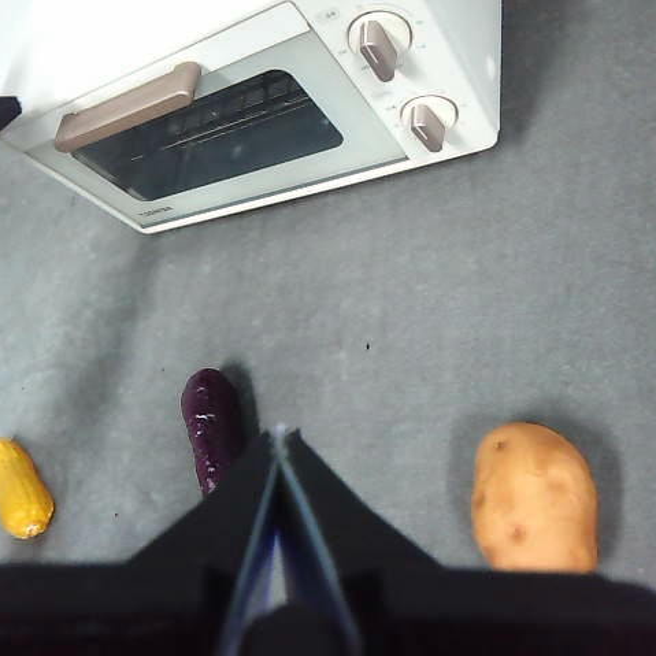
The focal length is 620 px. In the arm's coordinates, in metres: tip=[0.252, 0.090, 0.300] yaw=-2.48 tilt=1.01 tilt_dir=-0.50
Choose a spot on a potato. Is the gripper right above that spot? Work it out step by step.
Potato: pixel (534, 496)
Where the gripper would land: (558, 593)
Error right in the picture: about 0.008 m, after correcting for the viewing angle (in raw pixels, the point is left of the landing spot)
Error up in the picture: about 0.041 m
Picture right, in the arm's axes = (cos(yaw), sin(yaw)) = (cos(-2.48), sin(-2.48)) = (-0.789, -0.614)
Picture up, in the arm's axes = (-sin(yaw), cos(yaw)) = (0.614, -0.789)
Move = error right * picture right + error up * picture up = 0.008 * (-0.789, -0.614) + 0.041 * (0.614, -0.789) = (0.019, -0.037) m
Target = tip + move = (0.252, 0.090) + (0.019, -0.037) = (0.271, 0.053) m
Length of the move = sqrt(0.019^2 + (-0.037)^2) = 0.042 m
Lined up (within 0.02 m)? 0.042 >= 0.02, so no
